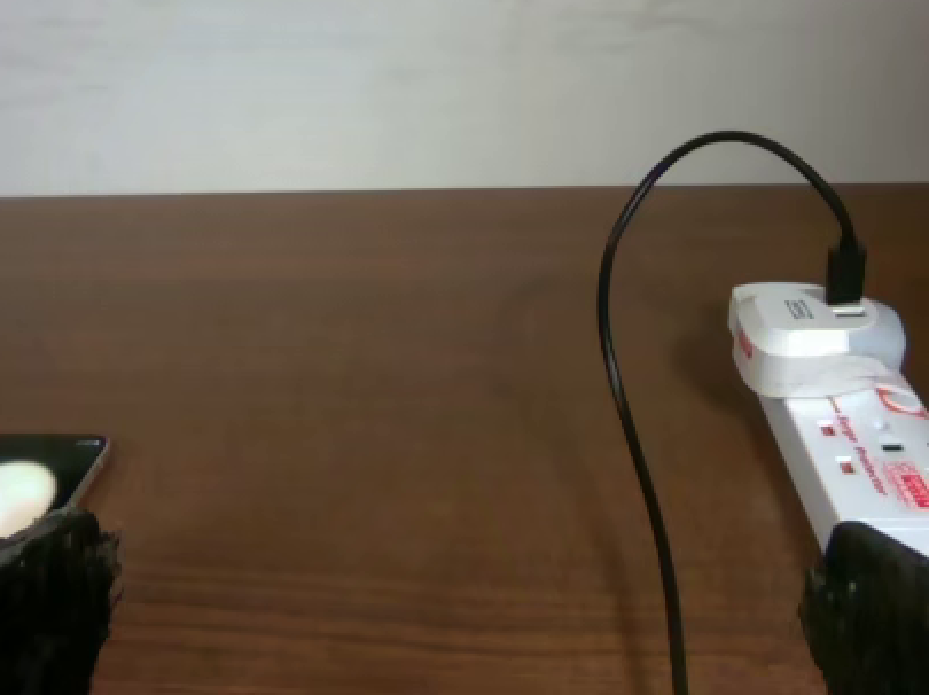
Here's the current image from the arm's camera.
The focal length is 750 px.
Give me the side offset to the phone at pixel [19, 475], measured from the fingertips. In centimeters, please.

20.9 centimeters to the left.

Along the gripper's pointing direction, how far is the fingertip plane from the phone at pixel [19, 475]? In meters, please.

0.201 meters.

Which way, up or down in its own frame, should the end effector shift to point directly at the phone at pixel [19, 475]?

Down.

